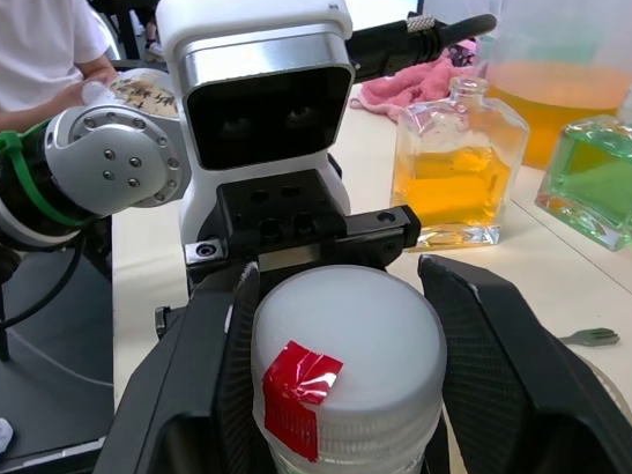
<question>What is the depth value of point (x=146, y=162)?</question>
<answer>Approximately 21.3 cm.</answer>
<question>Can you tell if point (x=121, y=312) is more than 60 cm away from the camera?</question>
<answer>No.</answer>
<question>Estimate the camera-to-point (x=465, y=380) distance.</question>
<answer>The depth is 7.7 cm.</answer>
